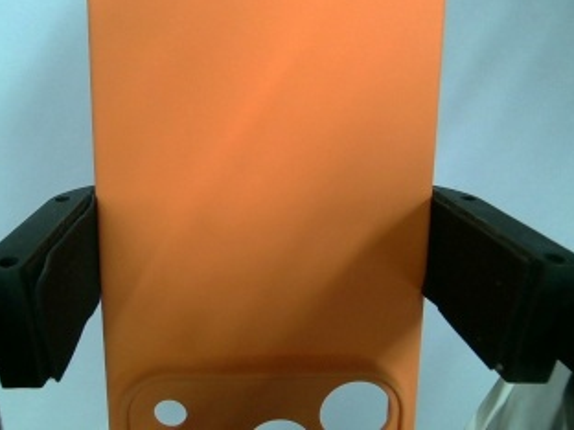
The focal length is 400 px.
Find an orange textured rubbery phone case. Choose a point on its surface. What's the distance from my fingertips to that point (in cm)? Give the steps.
Where the fingertips would meet: at (271, 232), depth ≈ 11.2 cm
Orange textured rubbery phone case: at (265, 85), depth ≈ 7.7 cm
Ahead = object depth − fingertip depth = 7.7 − 11.2 = -3.5 cm
Right of the fingertips ≈ -0.4 cm
Down from the fingertips ≈ -3.1 cm
Distance = √(ahead² + right² + down²) = √((-3.5)² + (-0.4)² + (-3.1)²) = 4.7 cm
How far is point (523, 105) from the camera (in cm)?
19.9
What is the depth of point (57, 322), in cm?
6.8
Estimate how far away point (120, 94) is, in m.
0.077
